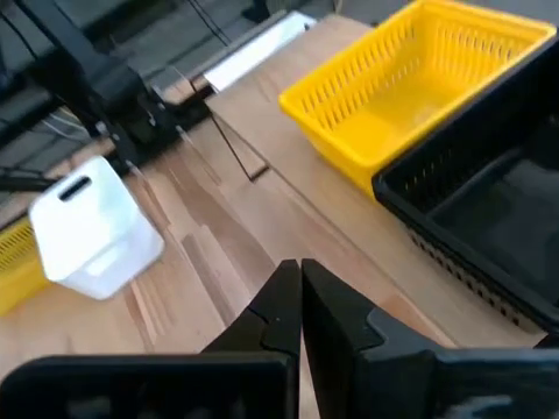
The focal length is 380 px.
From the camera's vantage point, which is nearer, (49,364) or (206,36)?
(49,364)

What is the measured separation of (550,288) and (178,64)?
2.885 m

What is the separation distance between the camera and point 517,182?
236 millimetres

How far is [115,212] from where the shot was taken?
60.6 centimetres

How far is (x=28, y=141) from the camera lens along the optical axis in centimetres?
98.5

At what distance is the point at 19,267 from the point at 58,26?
398 millimetres

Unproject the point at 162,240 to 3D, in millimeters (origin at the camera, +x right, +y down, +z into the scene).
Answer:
(-166, 44, 529)

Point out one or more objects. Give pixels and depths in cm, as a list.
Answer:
- black basket [538, 221]: 21.8 cm

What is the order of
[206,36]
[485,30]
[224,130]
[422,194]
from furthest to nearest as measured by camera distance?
[206,36], [224,130], [485,30], [422,194]

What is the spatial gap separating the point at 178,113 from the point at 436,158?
59.0 cm

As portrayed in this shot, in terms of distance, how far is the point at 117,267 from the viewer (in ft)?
1.592

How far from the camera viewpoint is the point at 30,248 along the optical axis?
62.6 cm

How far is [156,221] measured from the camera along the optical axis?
57.9 cm

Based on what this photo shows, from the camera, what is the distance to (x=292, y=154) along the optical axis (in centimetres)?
35.2

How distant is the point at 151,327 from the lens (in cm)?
46.3

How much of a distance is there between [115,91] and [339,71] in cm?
43.2

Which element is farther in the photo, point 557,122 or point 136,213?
point 136,213

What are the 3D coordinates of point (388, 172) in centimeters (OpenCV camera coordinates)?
(6.0, -2.0, 21.2)
